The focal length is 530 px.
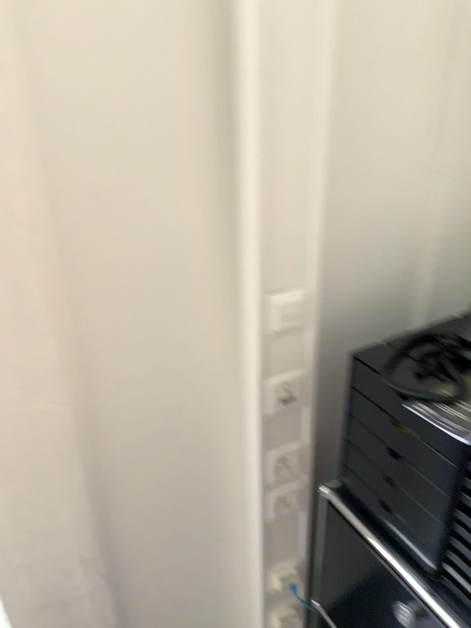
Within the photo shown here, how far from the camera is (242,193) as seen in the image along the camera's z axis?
0.85 metres

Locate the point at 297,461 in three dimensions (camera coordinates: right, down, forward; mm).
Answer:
(130, 321, 1098)

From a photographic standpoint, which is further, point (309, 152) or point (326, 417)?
point (326, 417)

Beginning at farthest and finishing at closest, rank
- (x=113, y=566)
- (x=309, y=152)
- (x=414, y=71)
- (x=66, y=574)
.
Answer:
(x=113, y=566) > (x=66, y=574) > (x=414, y=71) > (x=309, y=152)

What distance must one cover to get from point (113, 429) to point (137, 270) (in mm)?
308

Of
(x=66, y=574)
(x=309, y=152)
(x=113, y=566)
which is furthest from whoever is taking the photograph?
(x=113, y=566)

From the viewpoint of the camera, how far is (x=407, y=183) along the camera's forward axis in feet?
3.28

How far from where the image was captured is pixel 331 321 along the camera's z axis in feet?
3.43

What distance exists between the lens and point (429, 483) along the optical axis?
0.84 m

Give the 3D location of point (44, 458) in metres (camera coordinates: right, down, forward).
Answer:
(-0.32, 0.26, 0.90)

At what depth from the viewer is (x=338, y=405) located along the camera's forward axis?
1.16 m

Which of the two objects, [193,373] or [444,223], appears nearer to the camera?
[193,373]

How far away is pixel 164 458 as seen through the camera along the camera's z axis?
3.42ft

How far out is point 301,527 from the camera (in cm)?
117

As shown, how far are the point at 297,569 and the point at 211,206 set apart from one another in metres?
0.86

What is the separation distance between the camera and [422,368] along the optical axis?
871 millimetres

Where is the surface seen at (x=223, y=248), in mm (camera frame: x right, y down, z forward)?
(-19, -101, 895)

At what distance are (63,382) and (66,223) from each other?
264 mm

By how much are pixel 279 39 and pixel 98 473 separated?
79cm

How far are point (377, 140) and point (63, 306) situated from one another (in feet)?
2.00

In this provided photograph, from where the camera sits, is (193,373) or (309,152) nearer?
(309,152)

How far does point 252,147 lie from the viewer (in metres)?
0.82

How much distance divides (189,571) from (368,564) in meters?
0.40
